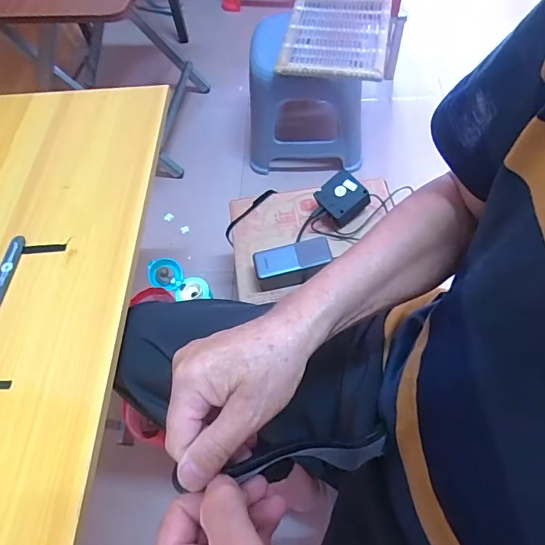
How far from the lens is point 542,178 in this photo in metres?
0.231

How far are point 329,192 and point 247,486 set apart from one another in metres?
0.572

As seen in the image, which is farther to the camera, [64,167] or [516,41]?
[64,167]

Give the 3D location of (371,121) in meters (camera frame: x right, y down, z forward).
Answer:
(0.289, -0.444, 1.234)

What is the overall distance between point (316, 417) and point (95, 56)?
135.6cm

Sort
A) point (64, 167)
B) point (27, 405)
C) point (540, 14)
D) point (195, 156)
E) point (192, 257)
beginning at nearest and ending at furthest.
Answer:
point (540, 14) → point (27, 405) → point (64, 167) → point (192, 257) → point (195, 156)

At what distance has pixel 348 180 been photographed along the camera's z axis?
760mm

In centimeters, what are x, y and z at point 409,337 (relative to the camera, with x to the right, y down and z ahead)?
(13.9, 6.5, 44.7)

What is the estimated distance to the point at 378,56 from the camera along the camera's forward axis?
909mm

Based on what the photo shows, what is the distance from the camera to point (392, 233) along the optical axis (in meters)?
0.356

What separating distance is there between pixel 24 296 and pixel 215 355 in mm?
296

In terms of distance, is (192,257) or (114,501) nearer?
(114,501)

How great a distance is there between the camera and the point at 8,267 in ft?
1.606

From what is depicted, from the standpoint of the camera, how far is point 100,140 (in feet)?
1.856

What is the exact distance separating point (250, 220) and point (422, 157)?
71.8cm

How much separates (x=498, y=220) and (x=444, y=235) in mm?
83

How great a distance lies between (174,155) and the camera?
3.782ft

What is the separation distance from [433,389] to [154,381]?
0.293 meters

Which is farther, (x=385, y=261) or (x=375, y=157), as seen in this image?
(x=375, y=157)

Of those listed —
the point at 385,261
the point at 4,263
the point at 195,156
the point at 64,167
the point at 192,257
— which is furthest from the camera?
the point at 195,156

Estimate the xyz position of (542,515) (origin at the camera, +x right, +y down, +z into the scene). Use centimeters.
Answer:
(13.9, 12.4, 23.3)

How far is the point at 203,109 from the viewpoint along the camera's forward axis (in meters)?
1.273

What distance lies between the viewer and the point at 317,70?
2.939 ft
